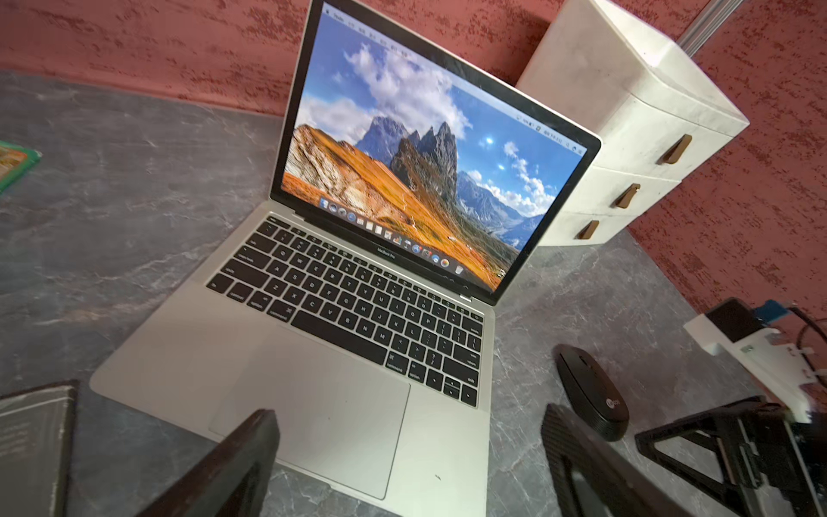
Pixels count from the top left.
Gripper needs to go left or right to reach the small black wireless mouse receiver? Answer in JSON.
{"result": "right"}

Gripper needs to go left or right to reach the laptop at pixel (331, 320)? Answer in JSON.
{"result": "left"}

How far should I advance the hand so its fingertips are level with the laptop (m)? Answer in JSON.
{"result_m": 0.164}

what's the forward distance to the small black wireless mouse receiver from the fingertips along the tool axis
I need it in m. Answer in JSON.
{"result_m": 0.151}

